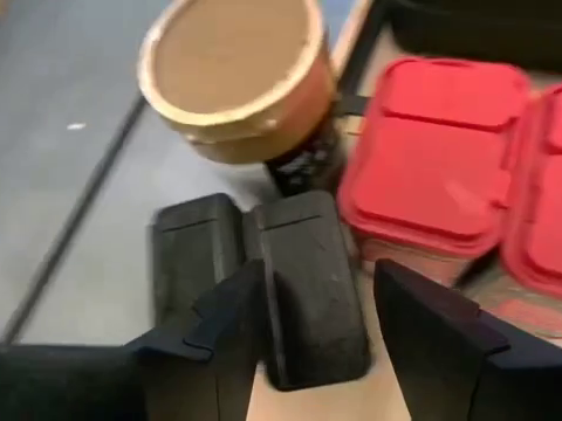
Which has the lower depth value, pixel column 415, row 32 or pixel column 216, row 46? pixel column 216, row 46
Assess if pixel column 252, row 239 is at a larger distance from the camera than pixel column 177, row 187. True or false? false
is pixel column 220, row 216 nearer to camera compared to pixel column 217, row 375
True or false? false
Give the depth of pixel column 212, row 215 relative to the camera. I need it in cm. 12.9 centimeters
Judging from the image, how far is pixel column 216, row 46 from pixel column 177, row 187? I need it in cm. 132.3 centimeters
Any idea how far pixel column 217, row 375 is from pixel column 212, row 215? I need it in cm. 7.4 centimeters
